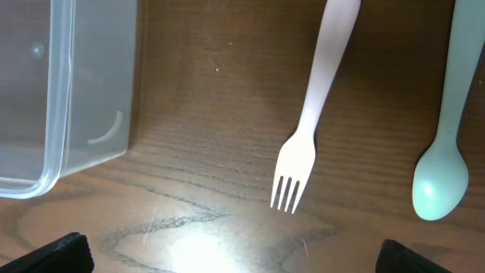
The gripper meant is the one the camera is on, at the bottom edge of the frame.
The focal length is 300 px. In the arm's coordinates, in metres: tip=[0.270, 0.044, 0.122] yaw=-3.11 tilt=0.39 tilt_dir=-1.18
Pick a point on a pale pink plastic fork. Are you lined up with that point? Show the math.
Pale pink plastic fork: at (297, 158)
Going straight down, the gripper lands at: (255, 186)
Offset right in the picture: about 0.030 m
Offset up in the picture: about 0.022 m
Picture right, in the arm's axes = (cos(yaw), sin(yaw)) = (cos(-3.11), sin(-3.11)) = (-1.000, -0.032)
Picture up, in the arm's axes = (-sin(yaw), cos(yaw)) = (0.032, -1.000)
Move = offset right * picture right + offset up * picture up = 0.030 * (-1.000, -0.032) + 0.022 * (0.032, -1.000) = (-0.029, -0.023) m
Target = tip + move = (0.270, 0.044) + (-0.029, -0.023) = (0.241, 0.021) m
Length of the move = sqrt((-0.029)^2 + (-0.023)^2) = 0.037 m
Lined up (within 0.02 m)? 0.037 >= 0.02, so no
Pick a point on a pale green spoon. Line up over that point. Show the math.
Pale green spoon: at (440, 179)
Going straight down, the gripper lands at: (255, 186)
Offset right in the picture: about 0.124 m
Offset up in the picture: about 0.010 m
Picture right, in the arm's axes = (cos(yaw), sin(yaw)) = (cos(-3.11), sin(-3.11)) = (-1.000, -0.032)
Picture up, in the arm's axes = (-sin(yaw), cos(yaw)) = (0.032, -1.000)
Move = offset right * picture right + offset up * picture up = 0.124 * (-1.000, -0.032) + 0.010 * (0.032, -1.000) = (-0.124, -0.014) m
Target = tip + move = (0.270, 0.044) + (-0.124, -0.014) = (0.146, 0.030) m
Length of the move = sqrt((-0.124)^2 + (-0.014)^2) = 0.125 m
Lined up already (within 0.02 m)? 0.125 >= 0.02, so no
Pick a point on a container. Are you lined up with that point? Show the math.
Container: at (35, 42)
Going straight down, the gripper lands at: (255, 186)
Offset right in the picture: about -0.179 m
Offset up in the picture: about 0.114 m
Picture right, in the arm's axes = (cos(yaw), sin(yaw)) = (cos(-3.11), sin(-3.11)) = (-1.000, -0.032)
Picture up, in the arm's axes = (-sin(yaw), cos(yaw)) = (0.032, -1.000)
Move = offset right * picture right + offset up * picture up = -0.179 * (-1.000, -0.032) + 0.114 * (0.032, -1.000) = (0.183, -0.108) m
Target = tip + move = (0.270, 0.044) + (0.183, -0.108) = (0.453, -0.064) m
Length of the move = sqrt(0.183^2 + (-0.108)^2) = 0.212 m
Lined up (within 0.02 m)? 0.212 >= 0.02, so no
